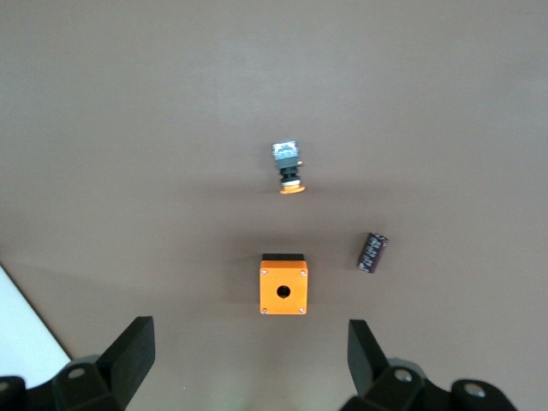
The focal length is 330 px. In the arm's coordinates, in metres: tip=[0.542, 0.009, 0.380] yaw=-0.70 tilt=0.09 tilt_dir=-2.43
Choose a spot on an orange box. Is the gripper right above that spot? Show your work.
Orange box: at (284, 271)
Spot straight below the gripper: (270, 196)
Gap right in the image: about 0.022 m
Gap up in the image: about -0.107 m
Image right, in the arm's axes = (cos(yaw), sin(yaw)) = (cos(-0.70), sin(-0.70)) = (0.765, -0.644)
Image up, in the arm's axes = (-sin(yaw), cos(yaw)) = (0.644, 0.765)
Move = gap right * image right + gap up * image up = 0.022 * (0.765, -0.644) + (-0.107) * (0.644, 0.765) = (-0.052, -0.096) m
New position = tip + move = (0.542, 0.009) + (-0.052, -0.096) = (0.490, -0.087) m
Length of the move = sqrt((-0.052)^2 + (-0.096)^2) = 0.109 m
Lined up (within 0.02 m)? 0.109 >= 0.02, so no
